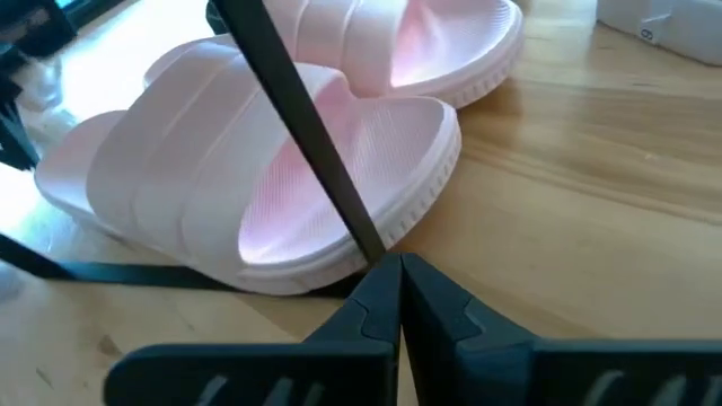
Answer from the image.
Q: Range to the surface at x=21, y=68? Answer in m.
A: The estimated depth of the surface at x=21, y=68 from the camera is 0.245 metres.
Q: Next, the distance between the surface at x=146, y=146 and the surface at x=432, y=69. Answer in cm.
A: The distance separating the surface at x=146, y=146 and the surface at x=432, y=69 is roughly 12.5 centimetres.
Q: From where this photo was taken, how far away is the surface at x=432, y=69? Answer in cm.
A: Along the camera's viewing axis, the surface at x=432, y=69 is 17.1 centimetres out.
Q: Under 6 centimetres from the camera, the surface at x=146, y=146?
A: no
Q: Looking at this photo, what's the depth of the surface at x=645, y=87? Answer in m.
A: The surface at x=645, y=87 is at a depth of 0.166 metres.
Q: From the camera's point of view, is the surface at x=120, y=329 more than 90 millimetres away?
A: yes
